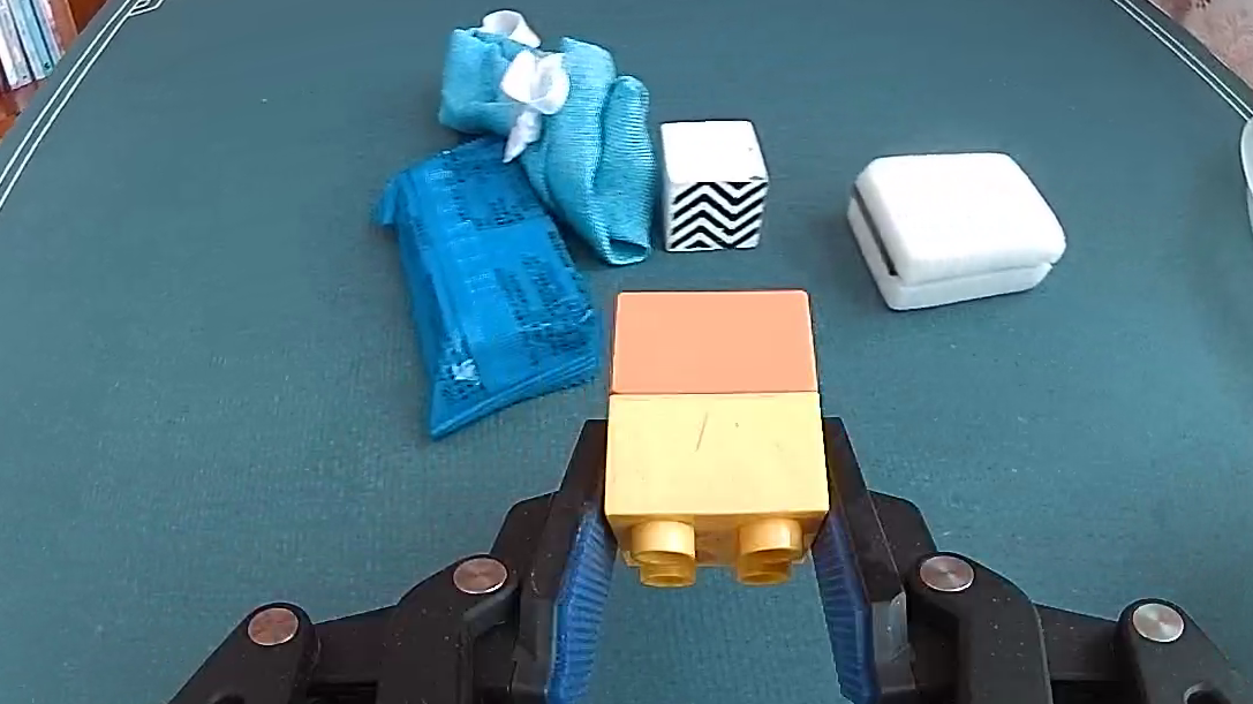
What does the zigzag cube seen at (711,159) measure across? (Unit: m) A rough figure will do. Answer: around 0.03m
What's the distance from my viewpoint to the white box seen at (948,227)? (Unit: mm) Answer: around 207mm
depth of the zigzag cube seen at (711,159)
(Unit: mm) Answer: around 216mm
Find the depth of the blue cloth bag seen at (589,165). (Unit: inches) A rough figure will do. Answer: around 8in
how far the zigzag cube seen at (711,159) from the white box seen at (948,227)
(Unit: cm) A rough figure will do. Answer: around 8cm
